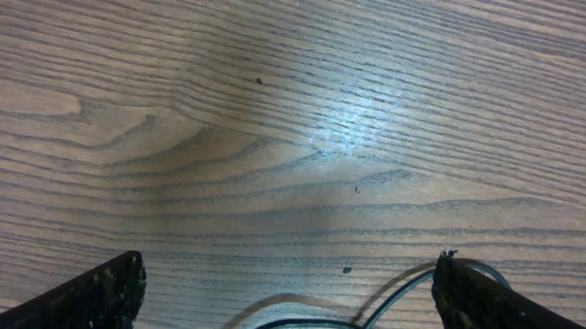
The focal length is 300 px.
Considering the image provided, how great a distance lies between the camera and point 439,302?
0.09 metres

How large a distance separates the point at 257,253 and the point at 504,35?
0.619 ft

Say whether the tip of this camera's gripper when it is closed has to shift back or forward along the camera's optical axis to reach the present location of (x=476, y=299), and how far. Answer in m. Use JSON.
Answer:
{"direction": "back", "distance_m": 0.020}

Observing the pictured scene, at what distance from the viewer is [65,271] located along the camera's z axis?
0.565ft

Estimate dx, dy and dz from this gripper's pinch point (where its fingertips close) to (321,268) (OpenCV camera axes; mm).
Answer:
(18, 28, 84)

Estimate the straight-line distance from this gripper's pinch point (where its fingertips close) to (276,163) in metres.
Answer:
0.08

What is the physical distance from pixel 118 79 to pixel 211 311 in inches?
5.65

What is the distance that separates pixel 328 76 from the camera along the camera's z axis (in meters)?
0.17

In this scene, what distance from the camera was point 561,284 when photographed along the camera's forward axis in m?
0.19

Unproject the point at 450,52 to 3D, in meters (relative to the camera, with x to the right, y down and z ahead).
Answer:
(0.088, -0.064, 0.166)

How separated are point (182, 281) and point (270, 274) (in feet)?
0.17

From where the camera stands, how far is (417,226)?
0.585ft

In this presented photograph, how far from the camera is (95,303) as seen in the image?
71 millimetres

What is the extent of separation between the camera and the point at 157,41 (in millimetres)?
158

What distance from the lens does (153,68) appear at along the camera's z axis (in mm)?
160

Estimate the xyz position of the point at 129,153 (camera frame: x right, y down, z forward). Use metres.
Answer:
(-0.092, -0.006, 0.165)

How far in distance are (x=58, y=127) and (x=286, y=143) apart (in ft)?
0.41

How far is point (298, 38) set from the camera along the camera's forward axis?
0.529ft

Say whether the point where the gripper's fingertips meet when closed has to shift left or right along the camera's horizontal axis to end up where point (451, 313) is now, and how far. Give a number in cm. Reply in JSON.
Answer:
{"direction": "right", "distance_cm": 4.7}

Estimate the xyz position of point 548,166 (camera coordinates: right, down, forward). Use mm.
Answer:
(153, 1, 177)

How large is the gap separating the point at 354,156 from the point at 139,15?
5.49 inches

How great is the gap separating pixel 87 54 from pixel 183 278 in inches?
5.34
